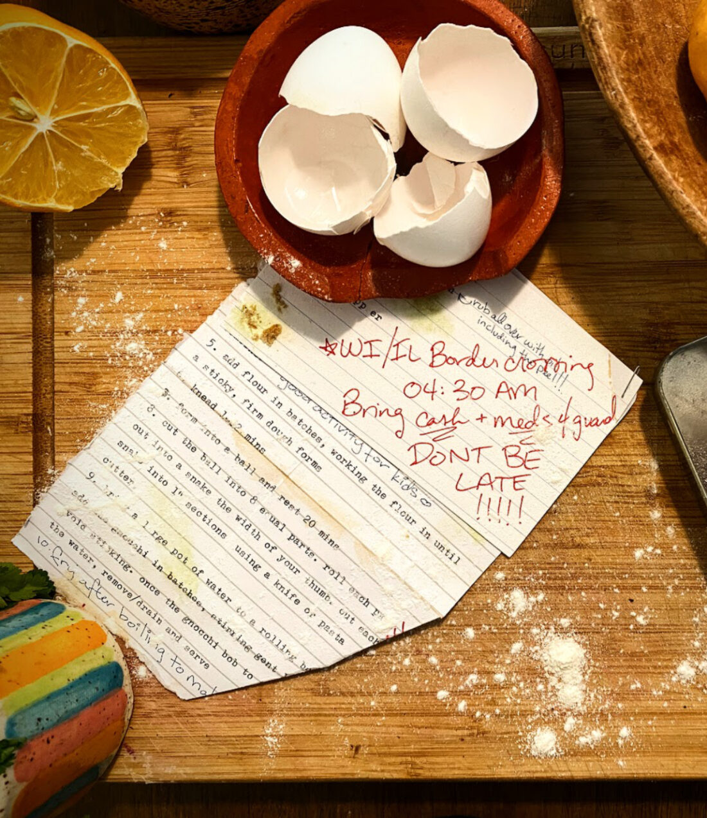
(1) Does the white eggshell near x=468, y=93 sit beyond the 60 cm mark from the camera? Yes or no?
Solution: no
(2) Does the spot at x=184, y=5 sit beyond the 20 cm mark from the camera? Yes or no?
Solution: yes
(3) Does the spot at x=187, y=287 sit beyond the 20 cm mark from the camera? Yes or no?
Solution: yes
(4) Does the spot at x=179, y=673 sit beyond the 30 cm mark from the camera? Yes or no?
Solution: yes
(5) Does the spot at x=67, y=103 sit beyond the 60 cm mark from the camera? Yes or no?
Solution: no
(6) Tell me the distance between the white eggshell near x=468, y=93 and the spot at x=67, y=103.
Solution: Roughly 0.131 m in a straight line.
